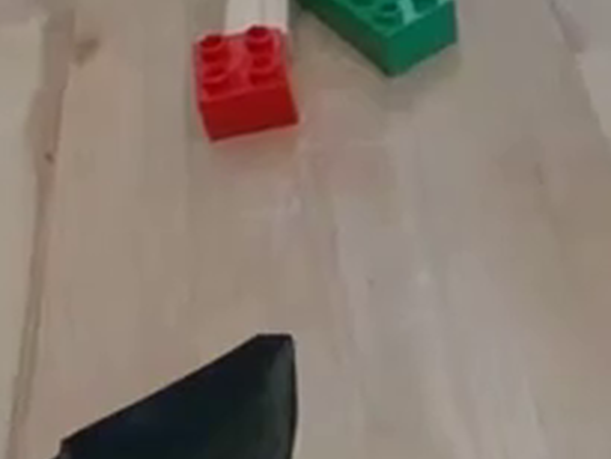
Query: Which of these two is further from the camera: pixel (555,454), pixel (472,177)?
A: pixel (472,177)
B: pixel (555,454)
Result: A
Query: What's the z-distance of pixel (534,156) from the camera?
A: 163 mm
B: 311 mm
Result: B
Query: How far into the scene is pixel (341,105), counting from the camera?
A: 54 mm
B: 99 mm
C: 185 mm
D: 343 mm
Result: D
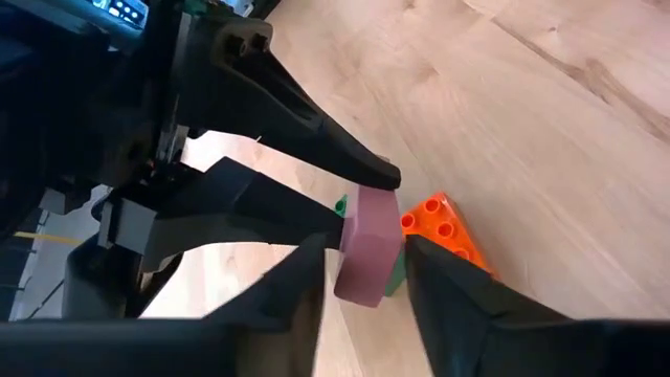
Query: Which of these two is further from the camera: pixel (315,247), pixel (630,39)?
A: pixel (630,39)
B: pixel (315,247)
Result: A
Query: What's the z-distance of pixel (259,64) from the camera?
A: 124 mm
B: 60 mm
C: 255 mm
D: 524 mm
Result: A
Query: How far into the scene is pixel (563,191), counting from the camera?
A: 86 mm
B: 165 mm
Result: B
